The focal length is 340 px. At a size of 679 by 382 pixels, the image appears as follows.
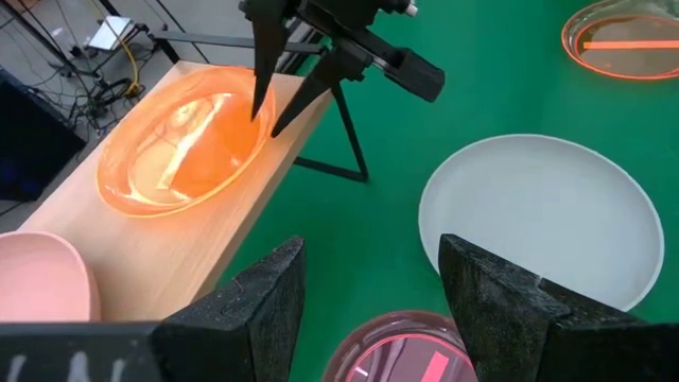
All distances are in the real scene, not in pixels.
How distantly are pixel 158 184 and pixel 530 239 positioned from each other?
13.26 inches

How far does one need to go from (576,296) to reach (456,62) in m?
0.477

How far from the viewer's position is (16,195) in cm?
198.0

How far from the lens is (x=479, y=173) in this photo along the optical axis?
36.9 cm

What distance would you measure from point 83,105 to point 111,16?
2.403 feet

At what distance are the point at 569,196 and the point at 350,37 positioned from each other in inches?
10.45

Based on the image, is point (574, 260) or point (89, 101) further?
point (89, 101)

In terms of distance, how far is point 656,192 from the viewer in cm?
32.1

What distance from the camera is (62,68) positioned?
2301 millimetres

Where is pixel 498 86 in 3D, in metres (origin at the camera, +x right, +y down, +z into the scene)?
(0.200, -0.139, 0.440)

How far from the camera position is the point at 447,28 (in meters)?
0.526

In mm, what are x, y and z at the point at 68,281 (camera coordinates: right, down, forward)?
(-196, 62, 243)

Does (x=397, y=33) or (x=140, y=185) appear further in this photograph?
(x=397, y=33)

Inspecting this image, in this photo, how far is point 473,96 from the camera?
0.441 m

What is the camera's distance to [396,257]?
35.1cm

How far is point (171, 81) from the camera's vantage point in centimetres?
35.3

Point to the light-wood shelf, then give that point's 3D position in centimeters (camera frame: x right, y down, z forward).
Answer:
(229,229), at (-8.0, 2.5, 24.3)

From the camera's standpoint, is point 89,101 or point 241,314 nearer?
point 241,314
